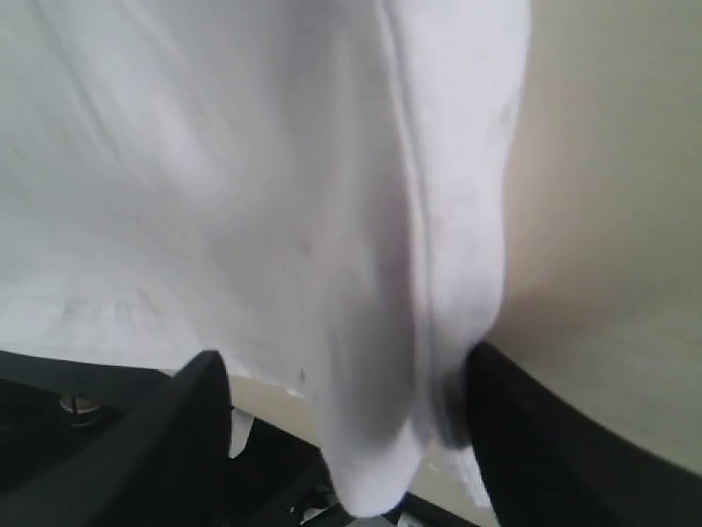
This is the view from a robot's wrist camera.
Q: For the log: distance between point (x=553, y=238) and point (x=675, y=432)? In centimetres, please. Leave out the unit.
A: 4.8
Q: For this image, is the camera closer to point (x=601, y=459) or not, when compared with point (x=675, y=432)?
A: yep
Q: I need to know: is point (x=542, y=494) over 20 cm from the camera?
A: nope
